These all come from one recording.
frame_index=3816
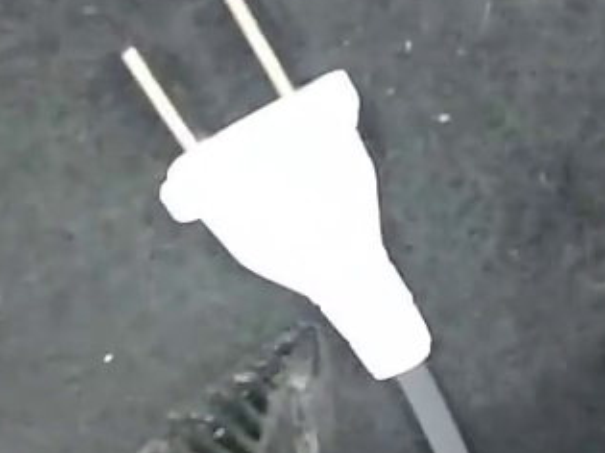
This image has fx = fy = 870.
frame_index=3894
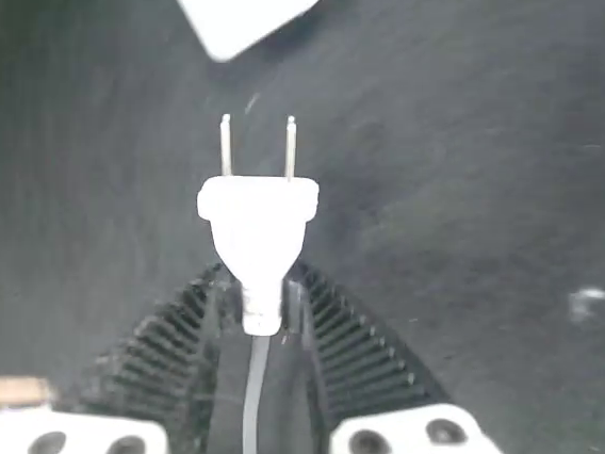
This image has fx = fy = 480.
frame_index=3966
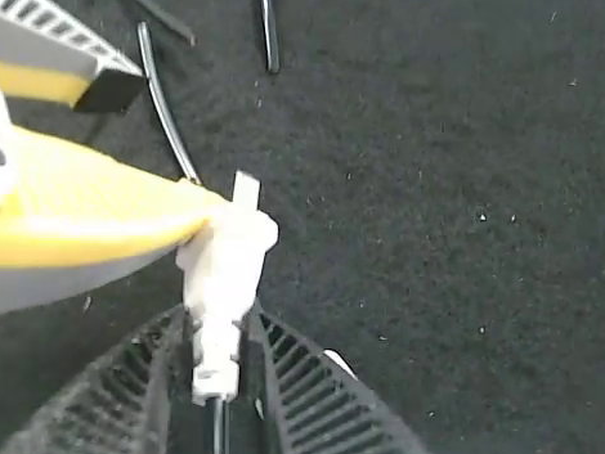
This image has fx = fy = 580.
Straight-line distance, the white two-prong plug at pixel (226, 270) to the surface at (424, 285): 0.109 metres.
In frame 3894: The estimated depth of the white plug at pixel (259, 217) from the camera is 0.104 metres.
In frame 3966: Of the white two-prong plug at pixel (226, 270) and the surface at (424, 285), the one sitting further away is the surface at (424, 285).
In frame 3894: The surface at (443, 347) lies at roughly 0.171 metres from the camera.
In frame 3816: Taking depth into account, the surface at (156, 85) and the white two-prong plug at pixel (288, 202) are 0.021 metres apart.
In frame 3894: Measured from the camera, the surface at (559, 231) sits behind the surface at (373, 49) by 0.027 metres.
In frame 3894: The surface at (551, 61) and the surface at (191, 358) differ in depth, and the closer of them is the surface at (191, 358).
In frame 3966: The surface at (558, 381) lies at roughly 0.209 metres from the camera.
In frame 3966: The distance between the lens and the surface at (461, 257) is 0.220 metres.
